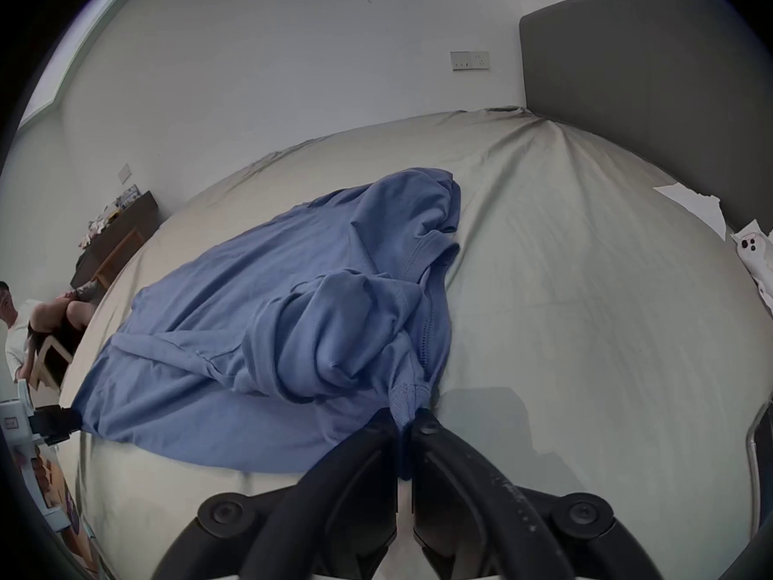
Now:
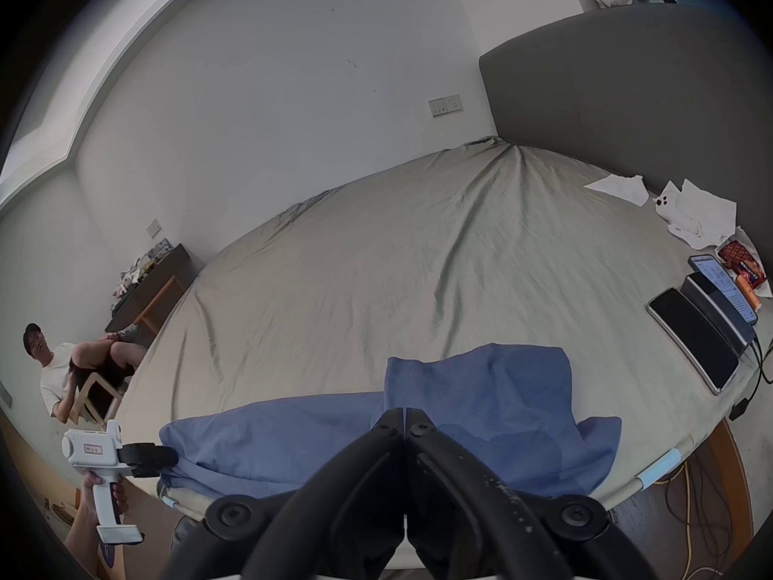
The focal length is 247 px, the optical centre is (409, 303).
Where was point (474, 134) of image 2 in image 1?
[498, 101]
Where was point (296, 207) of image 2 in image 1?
[272, 156]
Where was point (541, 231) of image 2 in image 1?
[620, 244]
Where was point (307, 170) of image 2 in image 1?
[291, 114]
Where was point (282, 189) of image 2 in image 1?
[260, 134]
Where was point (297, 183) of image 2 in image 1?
[278, 128]
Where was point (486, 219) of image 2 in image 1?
[523, 198]
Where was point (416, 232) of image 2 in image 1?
hidden
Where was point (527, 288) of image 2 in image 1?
[613, 384]
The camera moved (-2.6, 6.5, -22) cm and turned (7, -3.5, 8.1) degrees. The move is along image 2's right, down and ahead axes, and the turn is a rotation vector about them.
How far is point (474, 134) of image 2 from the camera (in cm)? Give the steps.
Match in image 1: (498, 101)
Lens distortion: too large to triangulate
Estimated depth ≈ 117.0 cm
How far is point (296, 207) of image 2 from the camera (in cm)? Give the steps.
Match in image 1: (272, 156)
Lens distortion: too large to triangulate
Estimated depth ≈ 126.3 cm
